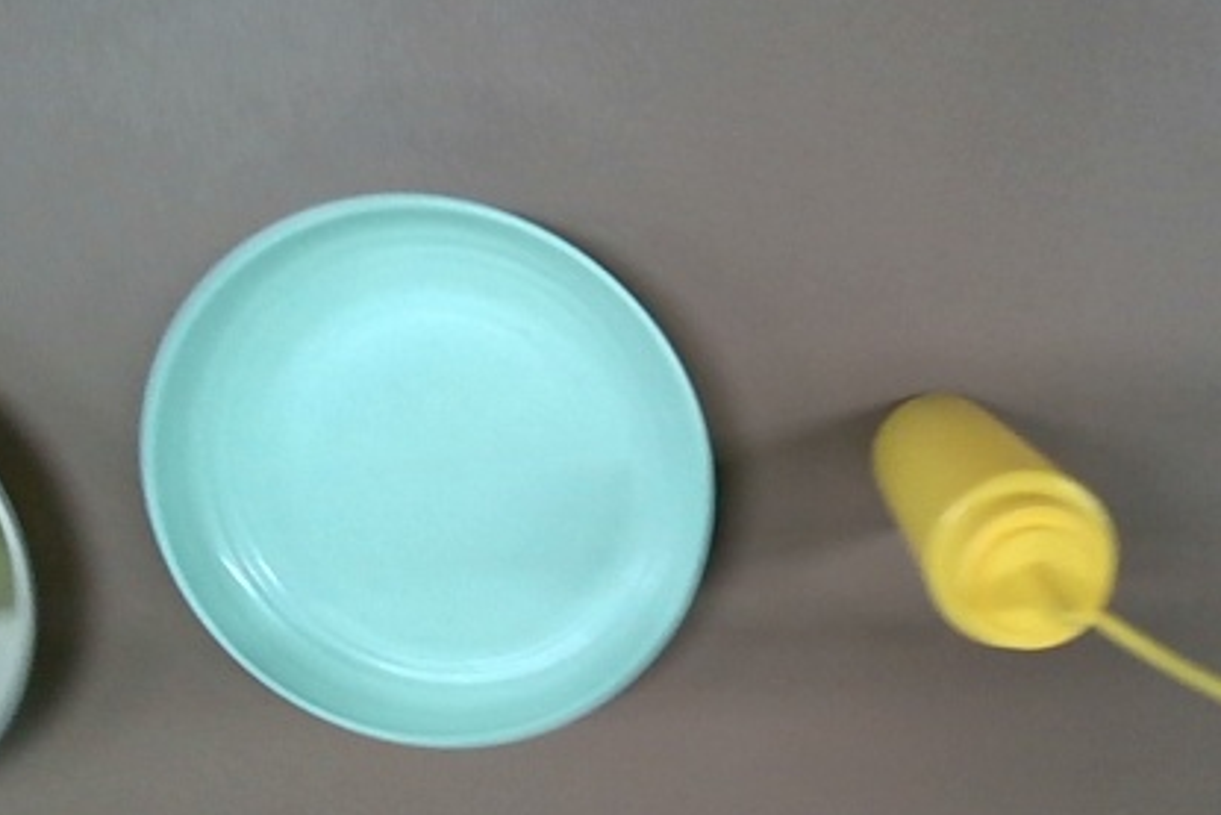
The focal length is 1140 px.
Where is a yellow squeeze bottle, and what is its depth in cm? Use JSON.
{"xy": [1016, 548], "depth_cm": 28.1}
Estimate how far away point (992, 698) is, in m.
0.457
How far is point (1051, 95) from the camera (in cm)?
39.0
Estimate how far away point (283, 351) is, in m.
0.403
